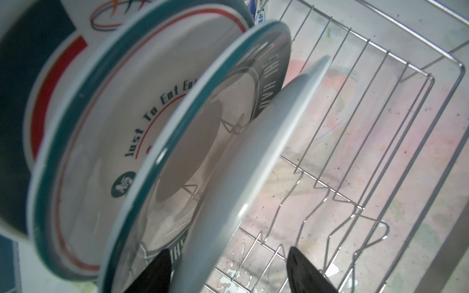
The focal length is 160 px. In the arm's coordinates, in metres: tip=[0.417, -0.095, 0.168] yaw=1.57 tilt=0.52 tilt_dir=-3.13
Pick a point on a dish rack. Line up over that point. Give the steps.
Dish rack: pixel (381, 97)
Where the gripper would land: (226, 201)
Gap right in the image ≈ 0.236 m
Gap up in the image ≈ 0.148 m
Image right, in the arm's axes = (cos(yaw), sin(yaw)) = (cos(1.57), sin(1.57)) = (0.001, 1.000)
Image up, in the arm's axes = (-sin(yaw), cos(yaw)) = (-1.000, 0.001)
Move = gap right × image right + gap up × image up = 0.236 × (0.001, 1.000) + 0.148 × (-1.000, 0.001) = (-0.148, 0.236) m
Target = tip + move = (0.417, -0.095) + (-0.148, 0.236) = (0.269, 0.141) m
Length of the move = √((-0.148)² + 0.236²) = 0.279 m
Lined up before the move (within 0.02 m)? 0.279 ≥ 0.02, so no
